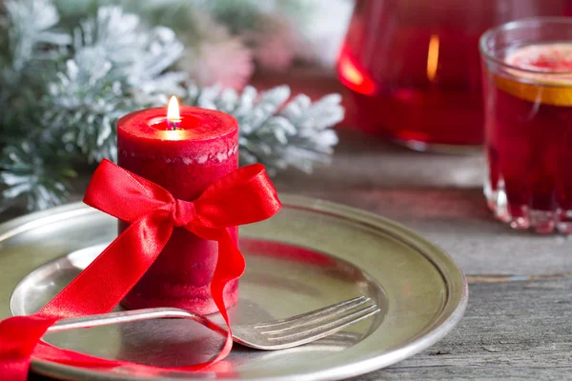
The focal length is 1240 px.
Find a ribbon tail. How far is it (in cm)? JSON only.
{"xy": [221, 280], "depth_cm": 61.4}
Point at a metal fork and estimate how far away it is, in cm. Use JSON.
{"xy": [248, 330], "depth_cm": 60.3}
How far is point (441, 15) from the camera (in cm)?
83.5
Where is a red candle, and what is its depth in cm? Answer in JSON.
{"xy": [186, 178], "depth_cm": 61.9}
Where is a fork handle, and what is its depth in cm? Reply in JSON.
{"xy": [128, 319], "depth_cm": 57.5}
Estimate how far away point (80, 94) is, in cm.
77.5
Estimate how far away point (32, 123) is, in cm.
82.6
